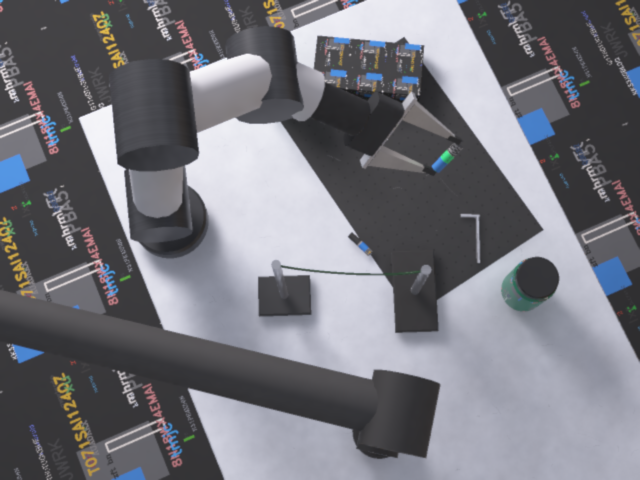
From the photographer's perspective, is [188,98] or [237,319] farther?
[237,319]

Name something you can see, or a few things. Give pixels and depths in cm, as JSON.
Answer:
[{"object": "battery", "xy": [447, 157], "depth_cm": 137.1}]

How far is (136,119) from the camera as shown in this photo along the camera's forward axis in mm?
1021

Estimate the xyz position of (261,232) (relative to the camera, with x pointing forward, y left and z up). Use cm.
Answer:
(151.8, 9.1, 1.2)

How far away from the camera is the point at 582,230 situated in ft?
7.31

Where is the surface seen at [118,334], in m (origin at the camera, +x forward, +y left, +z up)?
(0.861, 0.178, -0.083)

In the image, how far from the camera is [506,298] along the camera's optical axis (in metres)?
1.47

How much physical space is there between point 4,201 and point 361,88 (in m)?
1.08

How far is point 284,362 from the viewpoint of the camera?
84.9cm

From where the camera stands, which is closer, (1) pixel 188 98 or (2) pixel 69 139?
(1) pixel 188 98

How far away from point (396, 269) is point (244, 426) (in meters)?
0.33

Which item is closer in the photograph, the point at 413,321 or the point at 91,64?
the point at 413,321

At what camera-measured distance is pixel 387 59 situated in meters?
1.54

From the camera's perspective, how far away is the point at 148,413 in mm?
2147

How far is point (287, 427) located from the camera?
145.4 cm

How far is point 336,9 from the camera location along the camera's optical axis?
2.35 m

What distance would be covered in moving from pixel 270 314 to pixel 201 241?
0.16 metres

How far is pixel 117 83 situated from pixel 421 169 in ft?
1.64
